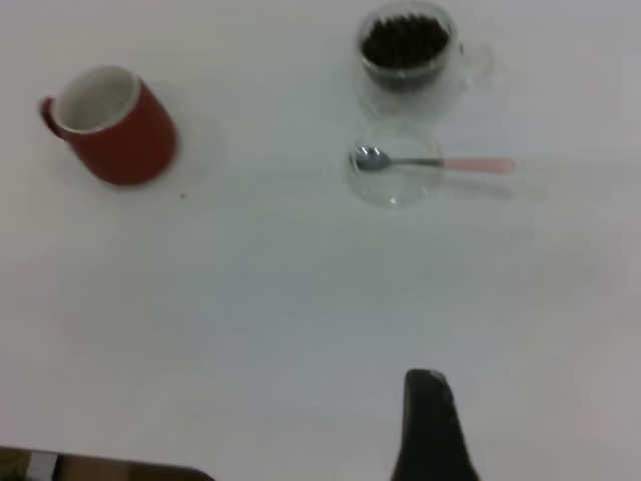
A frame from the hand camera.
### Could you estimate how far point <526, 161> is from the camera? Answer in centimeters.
Looks like 54.9 centimeters.

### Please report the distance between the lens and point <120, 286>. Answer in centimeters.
Roughly 56.5 centimeters from the viewpoint.

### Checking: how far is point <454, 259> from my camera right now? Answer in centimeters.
51.8 centimeters, roughly.

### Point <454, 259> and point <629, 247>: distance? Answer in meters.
Estimated: 0.137 meters.

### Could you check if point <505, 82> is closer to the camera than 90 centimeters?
Yes.

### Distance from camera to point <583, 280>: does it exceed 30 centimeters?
Yes.

